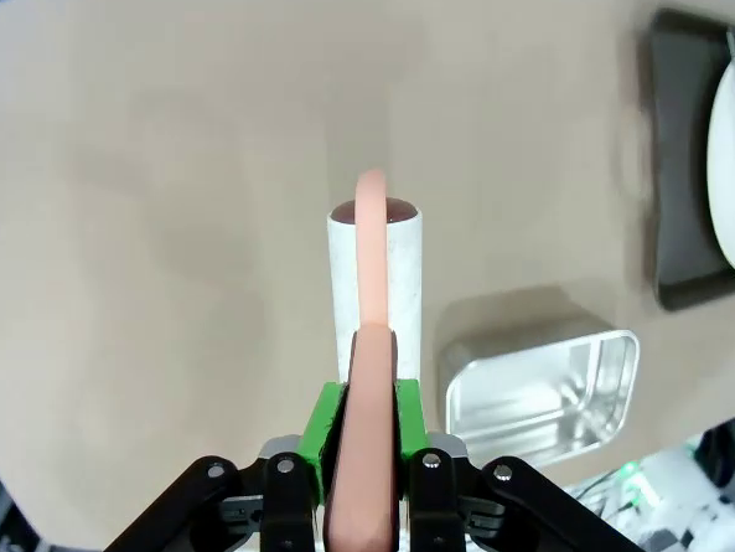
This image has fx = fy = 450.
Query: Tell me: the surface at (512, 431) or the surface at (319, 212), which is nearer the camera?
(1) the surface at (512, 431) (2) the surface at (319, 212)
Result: 2
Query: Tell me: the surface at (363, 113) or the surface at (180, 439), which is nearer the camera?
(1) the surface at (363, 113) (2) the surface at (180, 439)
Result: 1
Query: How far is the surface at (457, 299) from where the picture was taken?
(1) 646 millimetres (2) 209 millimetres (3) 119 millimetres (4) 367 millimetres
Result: 4
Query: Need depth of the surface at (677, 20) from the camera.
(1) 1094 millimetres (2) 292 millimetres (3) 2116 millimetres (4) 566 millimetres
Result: 2
